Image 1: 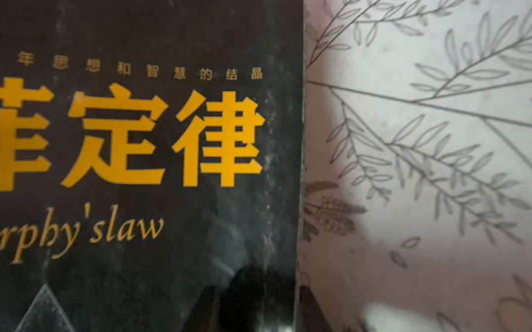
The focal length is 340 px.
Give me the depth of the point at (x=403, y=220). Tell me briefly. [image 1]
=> About 95mm.
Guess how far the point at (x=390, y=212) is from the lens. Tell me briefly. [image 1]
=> Approximately 97mm.
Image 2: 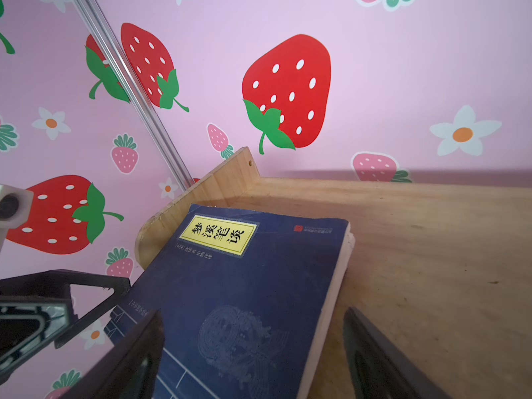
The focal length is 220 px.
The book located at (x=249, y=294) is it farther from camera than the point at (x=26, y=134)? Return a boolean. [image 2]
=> False
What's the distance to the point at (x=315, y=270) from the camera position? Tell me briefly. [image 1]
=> Depth: 109mm.
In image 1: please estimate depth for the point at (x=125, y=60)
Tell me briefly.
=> 97mm.
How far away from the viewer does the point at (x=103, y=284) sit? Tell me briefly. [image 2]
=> It's 209mm away.
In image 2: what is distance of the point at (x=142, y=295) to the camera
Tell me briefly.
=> Around 201mm.
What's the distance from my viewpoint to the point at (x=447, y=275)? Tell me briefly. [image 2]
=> Its depth is about 143mm.
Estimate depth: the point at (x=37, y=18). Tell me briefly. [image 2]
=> I'd say 438mm.
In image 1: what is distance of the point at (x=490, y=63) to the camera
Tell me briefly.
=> 84mm.
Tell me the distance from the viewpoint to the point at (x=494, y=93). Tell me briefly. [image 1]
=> The point at (x=494, y=93) sits about 83mm away.
